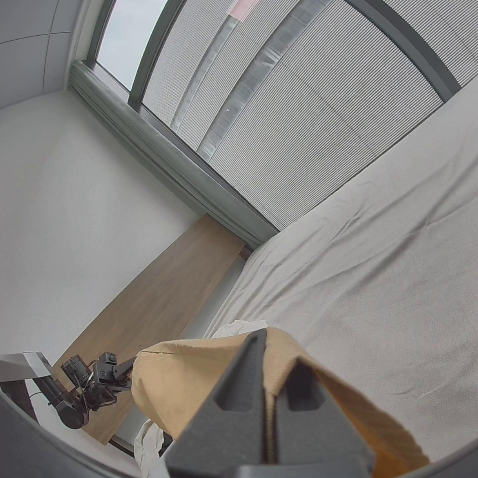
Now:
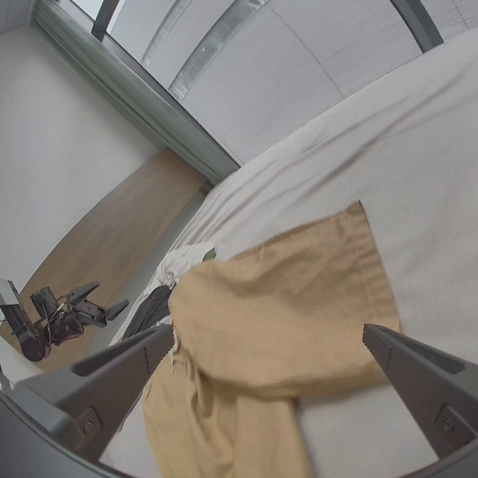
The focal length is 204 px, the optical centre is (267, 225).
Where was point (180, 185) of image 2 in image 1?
[221, 250]
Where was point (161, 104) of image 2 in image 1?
[200, 175]
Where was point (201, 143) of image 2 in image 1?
[240, 210]
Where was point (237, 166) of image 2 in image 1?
[276, 230]
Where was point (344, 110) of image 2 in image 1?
[380, 176]
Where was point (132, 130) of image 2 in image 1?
[173, 198]
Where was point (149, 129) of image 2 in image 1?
[189, 197]
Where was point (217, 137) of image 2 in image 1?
[255, 203]
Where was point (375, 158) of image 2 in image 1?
[426, 245]
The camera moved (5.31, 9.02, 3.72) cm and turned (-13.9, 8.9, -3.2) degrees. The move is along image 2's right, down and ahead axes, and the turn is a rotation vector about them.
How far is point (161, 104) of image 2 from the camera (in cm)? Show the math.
Same point in image 1: (200, 175)
Lens distortion: too large to triangulate
Depth by eye: about 110.7 cm
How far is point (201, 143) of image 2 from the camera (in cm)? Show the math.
Same point in image 1: (240, 210)
Lens distortion: too large to triangulate
Depth by eye: about 127.3 cm
